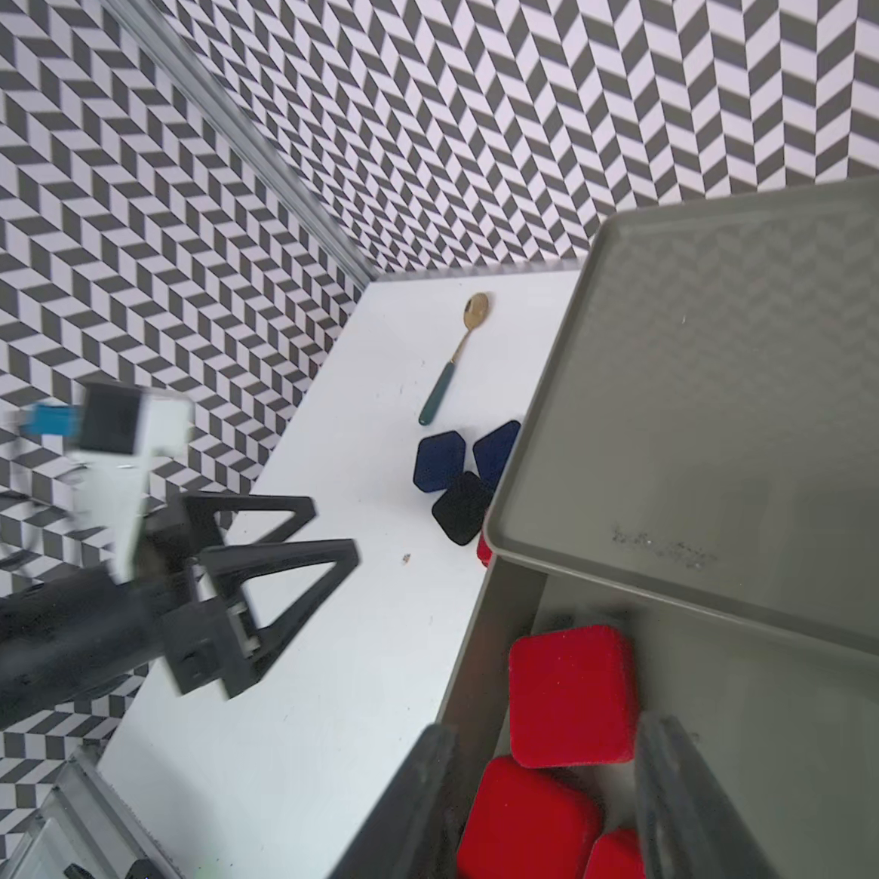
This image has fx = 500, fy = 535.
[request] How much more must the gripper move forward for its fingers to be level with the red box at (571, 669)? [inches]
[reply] 3.9
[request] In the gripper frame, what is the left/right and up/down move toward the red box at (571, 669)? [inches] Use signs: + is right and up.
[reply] [0.7, -3.8]
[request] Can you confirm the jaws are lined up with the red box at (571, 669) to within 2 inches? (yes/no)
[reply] no
